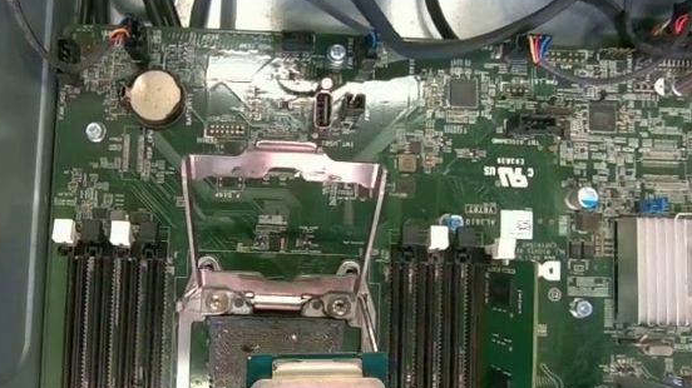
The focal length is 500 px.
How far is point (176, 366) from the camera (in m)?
0.19
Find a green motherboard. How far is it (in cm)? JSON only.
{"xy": [513, 343], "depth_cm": 17.0}
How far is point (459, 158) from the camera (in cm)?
19.9
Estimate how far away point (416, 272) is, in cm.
19.2
